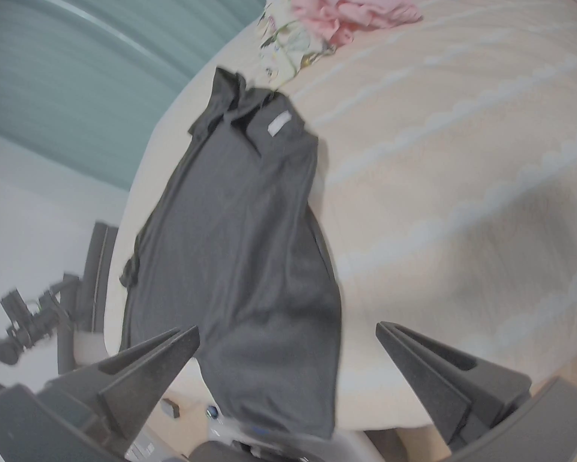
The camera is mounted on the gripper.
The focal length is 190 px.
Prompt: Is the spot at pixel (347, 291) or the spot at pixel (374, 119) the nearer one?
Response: the spot at pixel (347, 291)

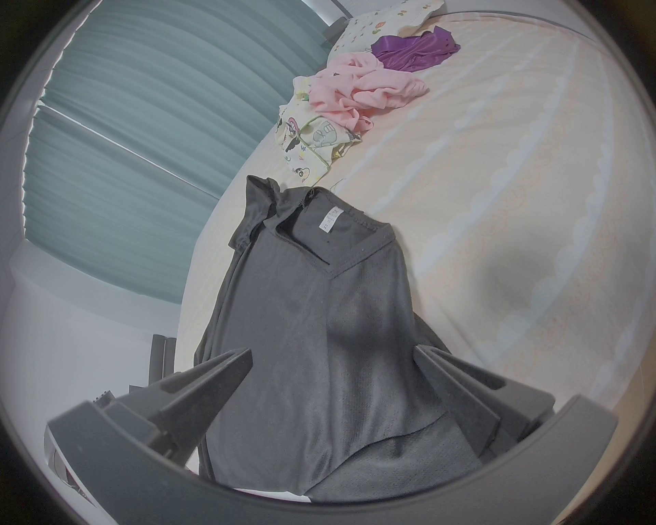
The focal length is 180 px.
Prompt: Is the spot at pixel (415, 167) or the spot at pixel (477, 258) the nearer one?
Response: the spot at pixel (477, 258)

